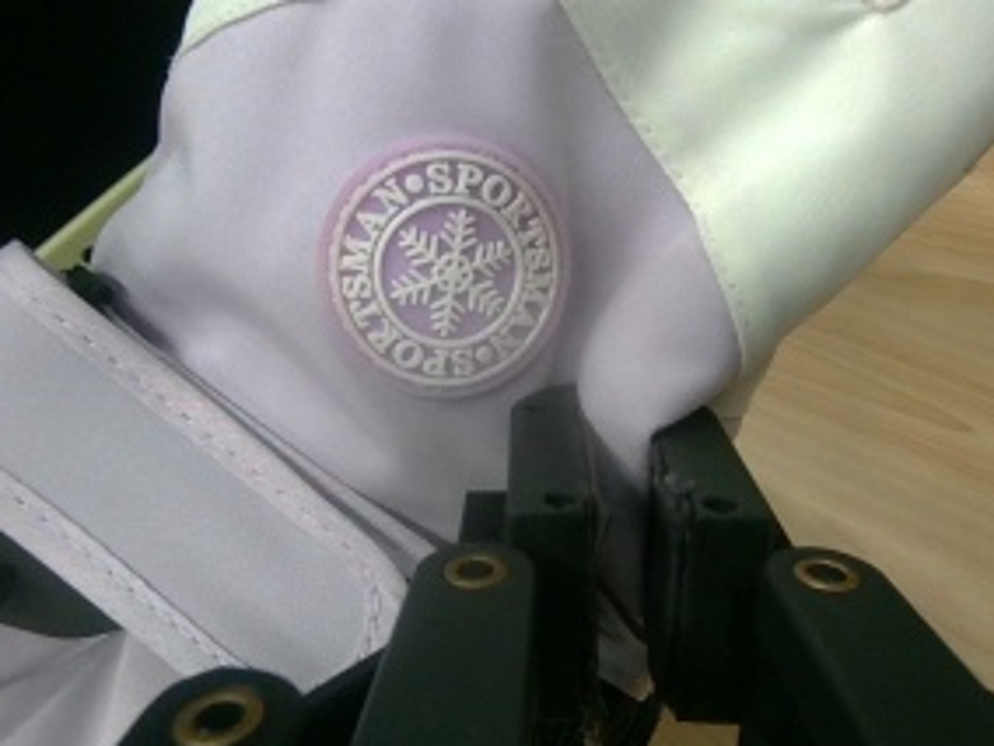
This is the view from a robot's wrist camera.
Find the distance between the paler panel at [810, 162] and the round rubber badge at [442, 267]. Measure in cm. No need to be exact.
about 4 cm
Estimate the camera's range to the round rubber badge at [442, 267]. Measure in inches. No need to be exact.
about 3 in
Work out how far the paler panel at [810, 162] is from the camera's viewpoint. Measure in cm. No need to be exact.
about 8 cm
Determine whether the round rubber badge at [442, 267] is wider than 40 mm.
no
